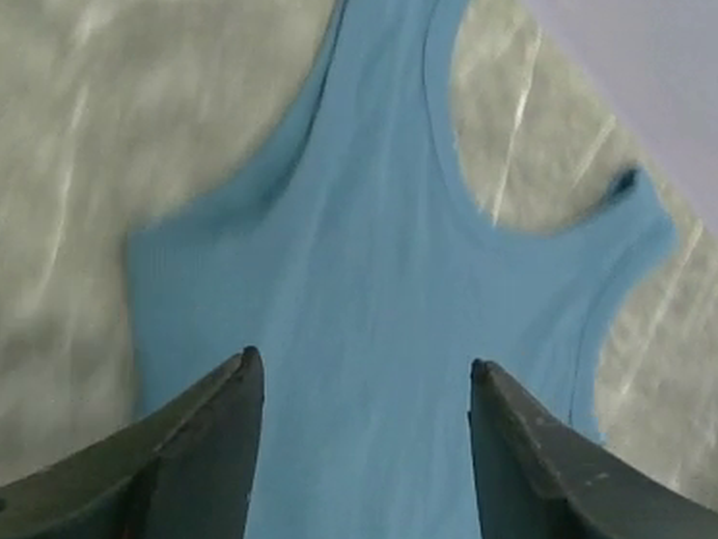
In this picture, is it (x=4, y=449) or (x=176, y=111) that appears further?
(x=176, y=111)

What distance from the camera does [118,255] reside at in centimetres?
28.5

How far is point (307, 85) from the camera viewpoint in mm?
334

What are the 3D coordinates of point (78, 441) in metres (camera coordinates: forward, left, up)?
(0.279, 0.102, -0.063)

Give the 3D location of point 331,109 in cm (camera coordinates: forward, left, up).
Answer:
(34.2, 1.2, 7.2)

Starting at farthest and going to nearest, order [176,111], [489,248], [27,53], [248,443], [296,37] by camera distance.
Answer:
[489,248], [296,37], [176,111], [27,53], [248,443]

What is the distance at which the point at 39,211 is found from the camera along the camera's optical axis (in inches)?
10.47

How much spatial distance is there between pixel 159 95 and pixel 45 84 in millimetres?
42

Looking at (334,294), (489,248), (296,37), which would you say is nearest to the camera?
(296,37)

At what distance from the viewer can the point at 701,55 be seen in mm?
409

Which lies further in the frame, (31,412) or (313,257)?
(313,257)

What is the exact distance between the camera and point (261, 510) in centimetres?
33.3

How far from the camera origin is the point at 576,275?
0.47 m

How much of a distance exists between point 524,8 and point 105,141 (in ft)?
0.85

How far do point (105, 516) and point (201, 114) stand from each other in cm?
24.7

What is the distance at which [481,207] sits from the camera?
414mm

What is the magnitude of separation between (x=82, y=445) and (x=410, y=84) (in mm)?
221

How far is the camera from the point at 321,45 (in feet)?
1.11

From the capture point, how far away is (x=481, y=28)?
40.5 cm

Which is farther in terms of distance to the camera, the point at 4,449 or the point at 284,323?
the point at 284,323

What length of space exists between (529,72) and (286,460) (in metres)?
0.26

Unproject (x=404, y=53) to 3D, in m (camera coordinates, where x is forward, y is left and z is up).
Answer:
(0.367, -0.022, 0.105)

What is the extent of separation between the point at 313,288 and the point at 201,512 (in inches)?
9.43
